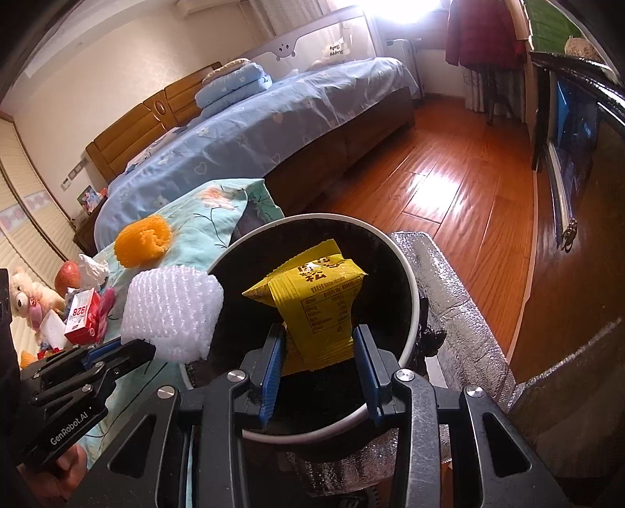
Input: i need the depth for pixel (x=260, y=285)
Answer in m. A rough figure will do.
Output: 0.12
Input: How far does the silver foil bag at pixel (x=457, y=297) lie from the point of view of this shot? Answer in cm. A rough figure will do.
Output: 35
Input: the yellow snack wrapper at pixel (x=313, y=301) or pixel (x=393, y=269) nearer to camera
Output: yellow snack wrapper at pixel (x=313, y=301)
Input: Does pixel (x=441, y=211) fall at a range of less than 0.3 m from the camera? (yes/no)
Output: no
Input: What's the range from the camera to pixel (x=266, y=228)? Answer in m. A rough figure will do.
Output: 0.24
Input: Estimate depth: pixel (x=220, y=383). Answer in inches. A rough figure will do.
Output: 3
